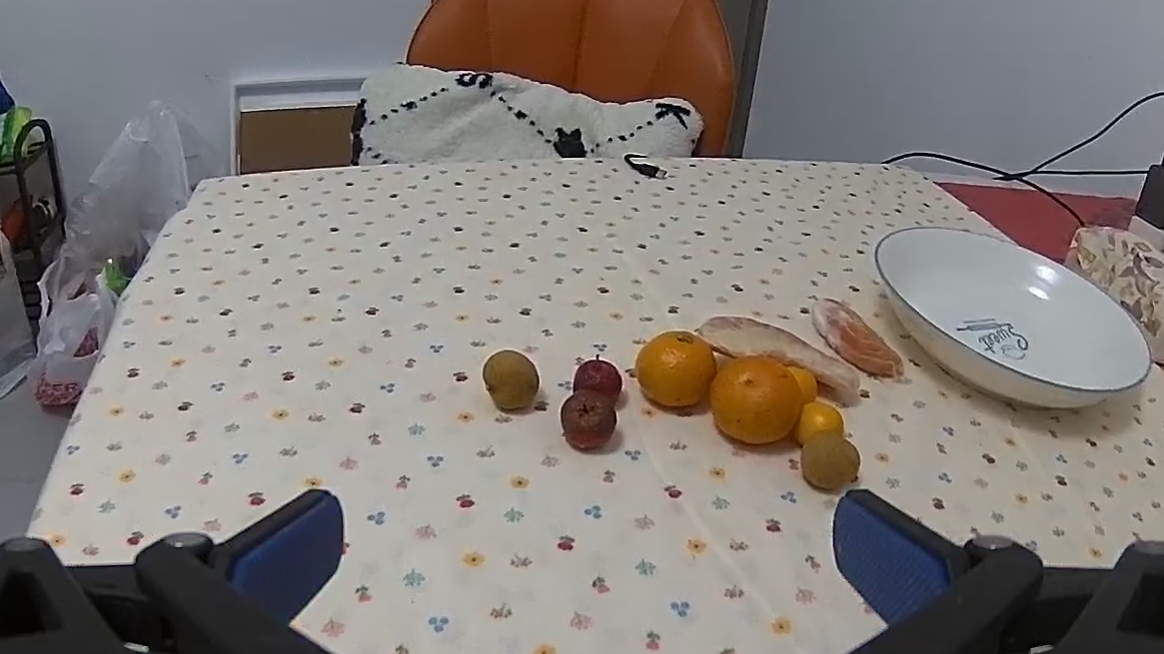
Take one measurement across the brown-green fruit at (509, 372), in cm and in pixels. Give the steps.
True size ~ 3.0 cm
Edge pixels: (503, 349), (519, 411)
Apparent size = sqrt((519 - 503)**2 + (411 - 349)**2) = 64 px
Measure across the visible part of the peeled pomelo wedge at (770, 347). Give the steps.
True size ~ 8.9 cm
Edge pixels: (706, 320), (860, 385)
Apparent size = sqrt((860 - 706)**2 + (385 - 320)**2) = 167 px
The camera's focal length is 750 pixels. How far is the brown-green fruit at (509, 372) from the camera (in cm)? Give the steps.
Depth = focal length * true size / apparent size = 750 * 3.0 / 64 = 35.2 cm
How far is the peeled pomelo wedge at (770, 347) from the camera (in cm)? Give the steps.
Depth = focal length * true size / apparent size = 750 * 8.9 / 167 = 40.0 cm
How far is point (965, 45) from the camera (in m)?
1.20
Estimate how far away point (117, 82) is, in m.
1.46
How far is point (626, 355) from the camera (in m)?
0.40
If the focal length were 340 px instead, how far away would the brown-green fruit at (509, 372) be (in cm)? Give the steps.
Depth = focal length * true size / apparent size = 340 * 3.0 / 64 = 15.9 cm
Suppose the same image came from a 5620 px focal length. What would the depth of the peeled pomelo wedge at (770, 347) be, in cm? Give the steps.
Depth = focal length * true size / apparent size = 5620 * 8.9 / 167 = 299.5 cm
